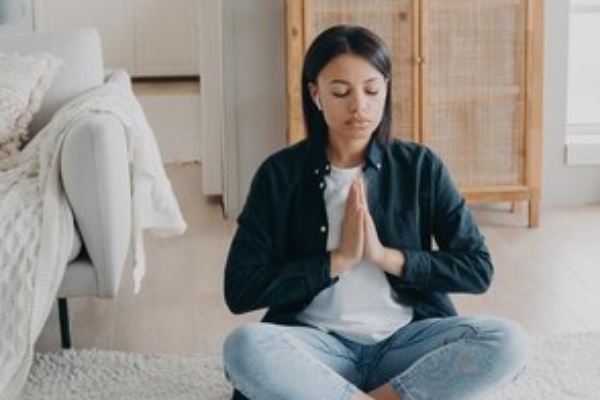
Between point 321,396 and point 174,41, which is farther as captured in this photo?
point 174,41

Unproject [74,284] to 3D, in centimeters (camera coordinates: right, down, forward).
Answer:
(-51, 19, 297)

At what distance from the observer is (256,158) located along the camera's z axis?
4.57m

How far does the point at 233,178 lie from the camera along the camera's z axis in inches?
180

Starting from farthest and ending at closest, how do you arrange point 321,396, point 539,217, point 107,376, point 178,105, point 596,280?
point 178,105 > point 539,217 > point 596,280 > point 107,376 > point 321,396

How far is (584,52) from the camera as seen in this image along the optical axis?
4743 millimetres

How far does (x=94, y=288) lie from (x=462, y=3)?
1.82 meters

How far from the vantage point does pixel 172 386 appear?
294cm

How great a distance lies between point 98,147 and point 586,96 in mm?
2456

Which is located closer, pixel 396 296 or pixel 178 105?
pixel 396 296

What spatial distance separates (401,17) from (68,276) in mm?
1701

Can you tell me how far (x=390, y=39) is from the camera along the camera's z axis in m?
4.24

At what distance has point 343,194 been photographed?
8.58ft

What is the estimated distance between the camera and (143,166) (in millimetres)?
3138

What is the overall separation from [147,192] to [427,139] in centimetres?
141

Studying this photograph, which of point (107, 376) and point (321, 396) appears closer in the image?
point (321, 396)

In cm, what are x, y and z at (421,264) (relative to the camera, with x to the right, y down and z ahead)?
(24, 13, 254)

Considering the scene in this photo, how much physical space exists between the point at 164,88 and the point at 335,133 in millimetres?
4929

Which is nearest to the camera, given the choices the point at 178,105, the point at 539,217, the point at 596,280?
the point at 596,280

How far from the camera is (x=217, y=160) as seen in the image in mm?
4806

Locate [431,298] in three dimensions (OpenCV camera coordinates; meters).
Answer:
(0.27, 0.20, 2.65)

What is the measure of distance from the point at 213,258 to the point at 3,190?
1.21 metres

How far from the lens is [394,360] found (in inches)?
101
